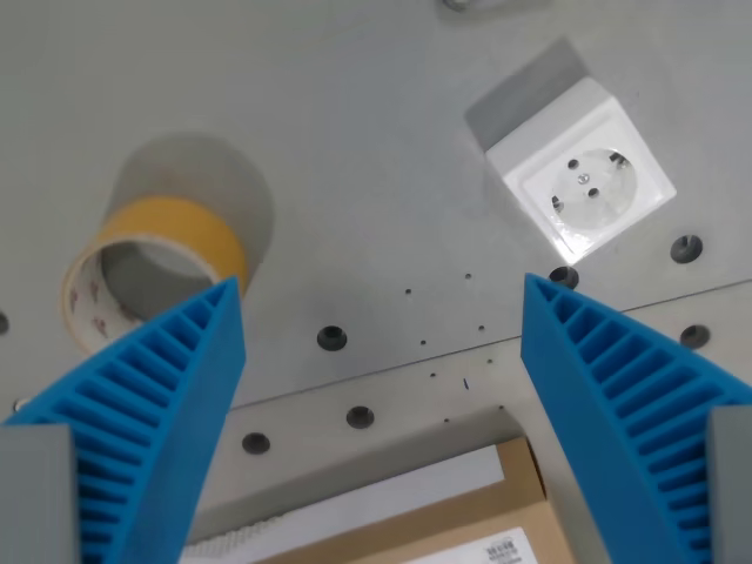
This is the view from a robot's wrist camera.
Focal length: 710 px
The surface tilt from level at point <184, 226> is 89 degrees.
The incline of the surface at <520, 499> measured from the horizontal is 86 degrees.
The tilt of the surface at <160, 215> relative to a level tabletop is 88 degrees.
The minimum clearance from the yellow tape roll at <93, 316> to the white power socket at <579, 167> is 141 millimetres.
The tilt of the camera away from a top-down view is 26 degrees.
